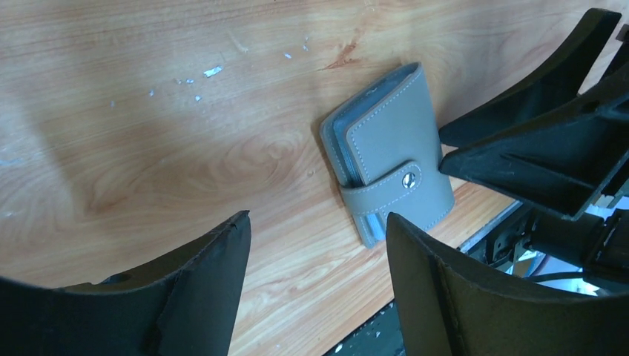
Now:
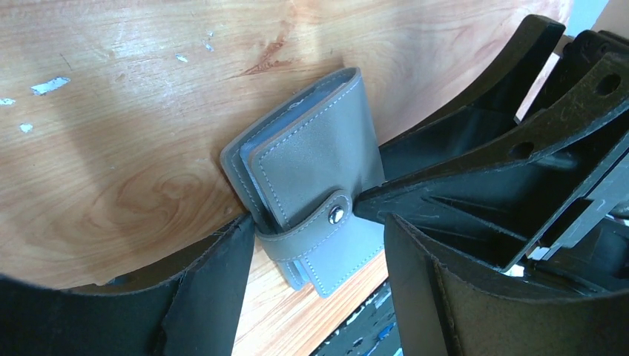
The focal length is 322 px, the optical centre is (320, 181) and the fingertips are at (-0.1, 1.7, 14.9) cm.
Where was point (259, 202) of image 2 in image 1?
[344, 164]
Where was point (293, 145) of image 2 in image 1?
[375, 123]
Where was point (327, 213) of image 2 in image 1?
[401, 178]
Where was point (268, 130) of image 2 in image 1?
[352, 110]
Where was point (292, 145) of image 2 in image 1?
[374, 123]
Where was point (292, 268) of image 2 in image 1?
[365, 223]
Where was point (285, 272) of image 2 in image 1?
[359, 227]
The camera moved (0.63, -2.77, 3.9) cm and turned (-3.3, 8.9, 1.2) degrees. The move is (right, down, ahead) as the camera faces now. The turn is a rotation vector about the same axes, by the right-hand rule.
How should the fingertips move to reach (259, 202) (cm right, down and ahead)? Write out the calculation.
Same point in image 1: (344, 164)
Lens distortion: small
With the camera's turn undone = (344, 164) rotated by (3.3, -8.9, -1.2) degrees = (293, 145)
Parallax in y = 145 - 202 = -57 px
Pixels from centre = 145 - 181 = -36 px
Depth = (focal length · move down - pixels from centre · move ahead) / parallax = (322 · (-2.77) - (-36) · 3.9) / (-57) = (-891.94 - (-140.4)) / (-57) = -751.54 / (-57) = 13.2 cm
Right of the camera = (x - centre x) · depth / focal length = (259 - 320) · 13.2 / 322 = -2.5 cm
Down from the camera = (y - centre y) · depth / focal length = (202 - 181) · 13.2 / 322 = 0.9 cm
Offset = (right, down, depth) - fingertips = (-2.5, 0.9, 13.2) - (-0.1, 1.7, 14.9) = (-2.4, -0.8, -1.7) cm
Would the fingertips close on that exact spot? no
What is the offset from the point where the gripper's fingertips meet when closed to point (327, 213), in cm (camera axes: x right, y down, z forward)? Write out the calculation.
Same point in image 1: (401, 178)
Lens distortion: small
With the camera's turn undone = (401, 178) rotated by (3.3, -8.9, -1.2) degrees = (349, 159)
Parallax in y = 159 - 213 = -54 px
Pixels from centre = 159 - 181 = -22 px
Depth = (focal length · move down - pixels from centre · move ahead) / parallax = (322 · (-2.77) - (-22) · 3.9) / (-54) = (-891.94 - (-85.8)) / (-54) = -806.14 / (-54) = 14.9 cm
Right of the camera = (x - centre x) · depth / focal length = (327 - 320) · 14.9 / 322 = 0.3 cm
Down from the camera = (y - centre y) · depth / focal length = (213 - 181) · 14.9 / 322 = 1.5 cm
Offset = (right, down, depth) - fingertips = (0.3, 1.5, 14.9) - (-0.1, 1.7, 14.9) = (0.4, -0.2, 0.0) cm
Would the fingertips close on that exact spot? yes
